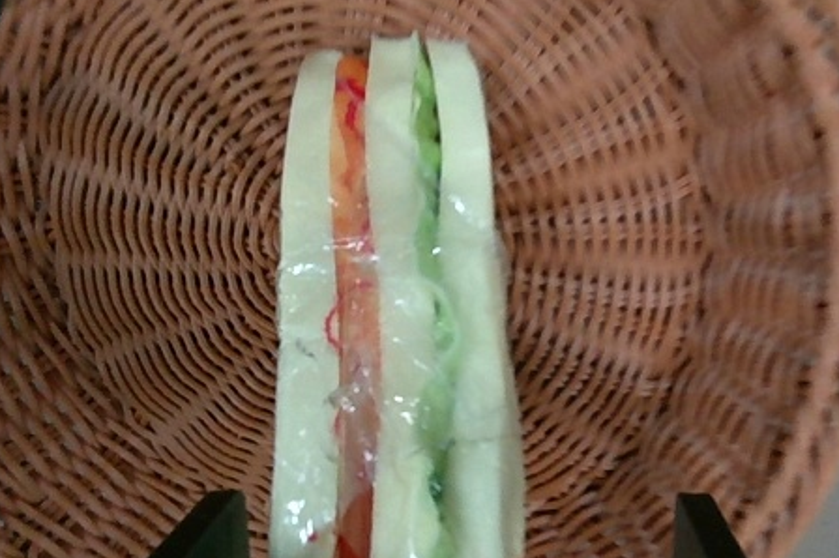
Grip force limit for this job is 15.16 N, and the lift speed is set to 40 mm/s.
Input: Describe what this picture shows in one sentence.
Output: A plastic-wrapped sandwich with white bread and orange and green fillings sits in a brown woven basket, with two dark gripper tips at the bottom edge.
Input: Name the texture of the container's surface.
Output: Woven wicker
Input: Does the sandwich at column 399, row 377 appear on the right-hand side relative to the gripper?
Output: no
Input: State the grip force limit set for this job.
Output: 15.16 N
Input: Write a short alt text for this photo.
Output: A wrapped sandwich lying in a brown wicker basket, seen from above.
